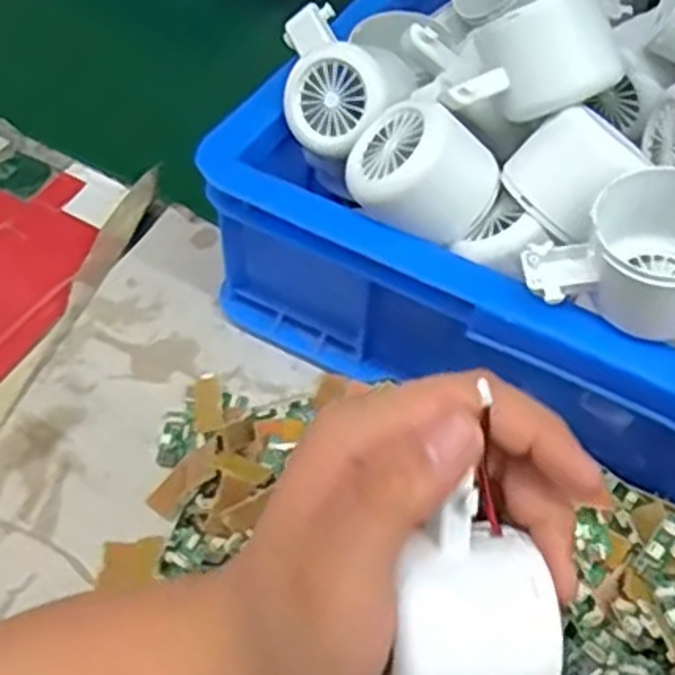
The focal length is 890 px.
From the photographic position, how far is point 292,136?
45.0 cm

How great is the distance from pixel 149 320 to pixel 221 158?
12.7cm

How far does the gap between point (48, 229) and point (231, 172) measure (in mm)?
183

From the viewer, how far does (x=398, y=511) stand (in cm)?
25.1

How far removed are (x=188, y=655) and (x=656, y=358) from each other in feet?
0.699

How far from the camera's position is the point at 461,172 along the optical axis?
37.6 centimetres

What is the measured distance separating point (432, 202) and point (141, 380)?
198 mm

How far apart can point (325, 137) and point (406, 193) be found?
0.240 ft

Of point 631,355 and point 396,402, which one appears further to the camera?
point 631,355

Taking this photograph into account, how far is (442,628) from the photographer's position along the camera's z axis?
0.286 meters

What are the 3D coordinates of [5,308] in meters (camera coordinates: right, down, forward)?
(-0.187, -0.018, 0.501)

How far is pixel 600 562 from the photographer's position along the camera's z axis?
42.4 cm

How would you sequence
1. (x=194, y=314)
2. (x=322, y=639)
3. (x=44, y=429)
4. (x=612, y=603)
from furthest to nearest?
(x=194, y=314) → (x=44, y=429) → (x=612, y=603) → (x=322, y=639)

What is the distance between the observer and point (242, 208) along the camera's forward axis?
1.376 feet

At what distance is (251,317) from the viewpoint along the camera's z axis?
1.644ft

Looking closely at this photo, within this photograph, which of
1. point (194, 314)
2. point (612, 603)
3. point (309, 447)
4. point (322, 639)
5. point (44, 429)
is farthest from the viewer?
point (194, 314)

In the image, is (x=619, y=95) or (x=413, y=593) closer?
(x=413, y=593)

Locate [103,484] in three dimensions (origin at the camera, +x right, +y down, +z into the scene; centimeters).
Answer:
(-11.5, 7.1, 44.9)

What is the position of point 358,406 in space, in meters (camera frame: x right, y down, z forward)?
(0.007, 0.021, 0.291)

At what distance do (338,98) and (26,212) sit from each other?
23.6 centimetres

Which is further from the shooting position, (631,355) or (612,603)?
(612,603)

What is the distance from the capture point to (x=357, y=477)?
26.3 cm

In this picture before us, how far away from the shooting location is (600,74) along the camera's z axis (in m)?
0.370
